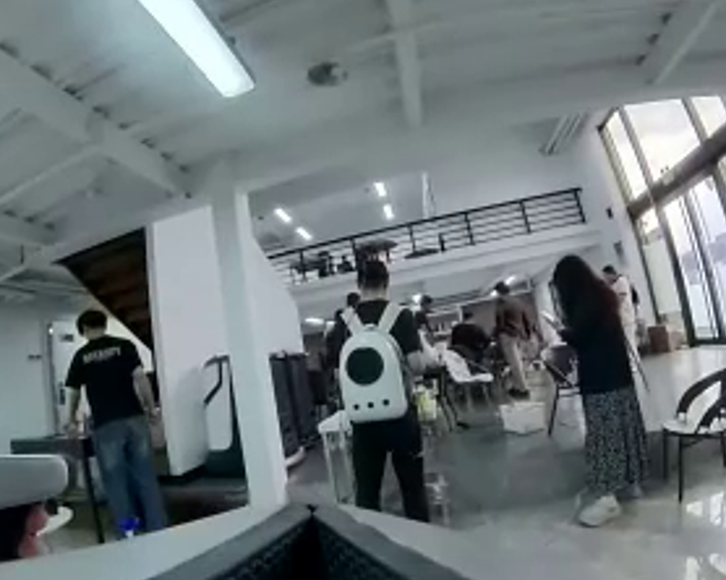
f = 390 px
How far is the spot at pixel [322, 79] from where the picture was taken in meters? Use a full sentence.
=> The depth of the spot at pixel [322, 79] is 1.83 m.
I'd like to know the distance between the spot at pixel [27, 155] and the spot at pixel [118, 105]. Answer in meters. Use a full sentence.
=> The segment joining the spot at pixel [27, 155] and the spot at pixel [118, 105] has a length of 0.89 m.
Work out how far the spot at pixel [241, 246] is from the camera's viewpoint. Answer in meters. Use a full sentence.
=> The spot at pixel [241, 246] has a depth from the camera of 2.88 m.
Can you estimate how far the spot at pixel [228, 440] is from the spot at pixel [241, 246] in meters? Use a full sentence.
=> From the spot at pixel [241, 246] to the spot at pixel [228, 440] it is 1.66 m.
